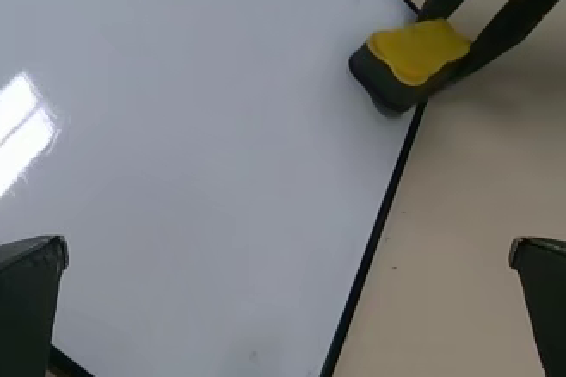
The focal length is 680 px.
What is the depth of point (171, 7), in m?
0.27
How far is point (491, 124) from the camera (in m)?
0.33
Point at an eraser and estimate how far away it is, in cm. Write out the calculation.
Location: (417, 62)
Opposite edges: (382, 32), (437, 86)
Span in pixels = √((437 - 382)² + (86 - 32)²) = 77 px
Actual span ≈ 3.6 cm
Depth = focal length · actual span / span in pixels = 680 · 3.6 / 77 = 31.8 cm
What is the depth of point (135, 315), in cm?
20.3
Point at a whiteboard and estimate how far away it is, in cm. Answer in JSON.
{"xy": [117, 114], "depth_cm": 22.9}
